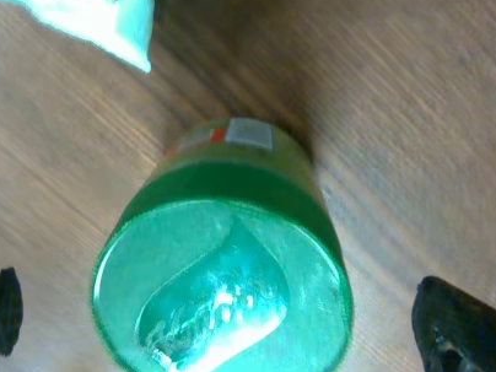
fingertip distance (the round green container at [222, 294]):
0.006 meters
